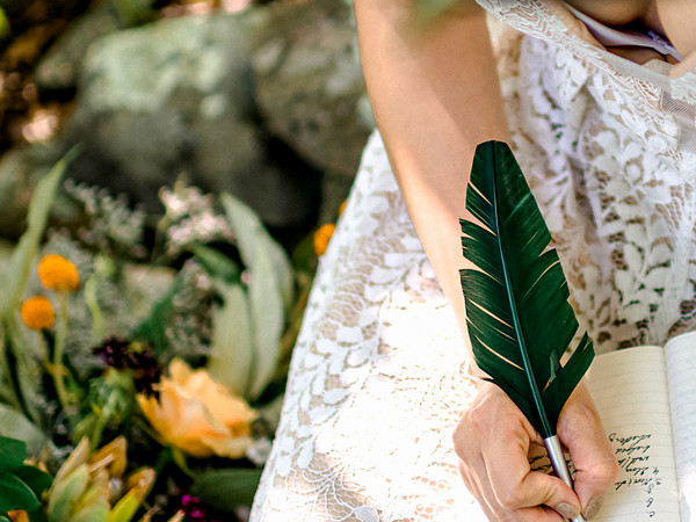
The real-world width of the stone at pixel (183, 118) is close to 21.2 cm.
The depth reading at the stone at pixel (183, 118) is 137.2 cm.
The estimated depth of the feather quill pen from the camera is 81.3 cm.
